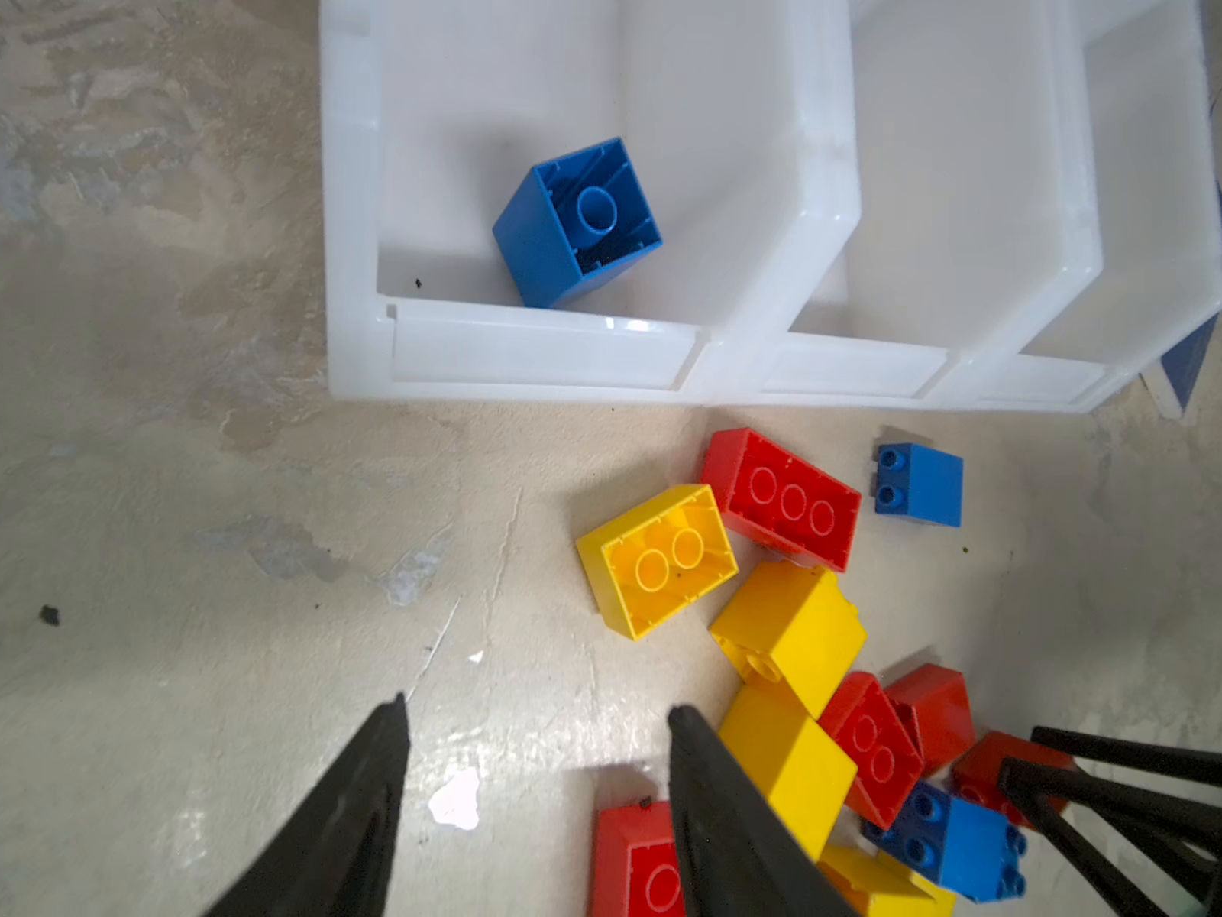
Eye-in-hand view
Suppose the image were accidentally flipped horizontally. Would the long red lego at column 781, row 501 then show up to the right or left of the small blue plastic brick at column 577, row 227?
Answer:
left
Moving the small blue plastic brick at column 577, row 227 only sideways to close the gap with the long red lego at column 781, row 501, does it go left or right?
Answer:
right
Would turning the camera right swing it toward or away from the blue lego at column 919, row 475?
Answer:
toward
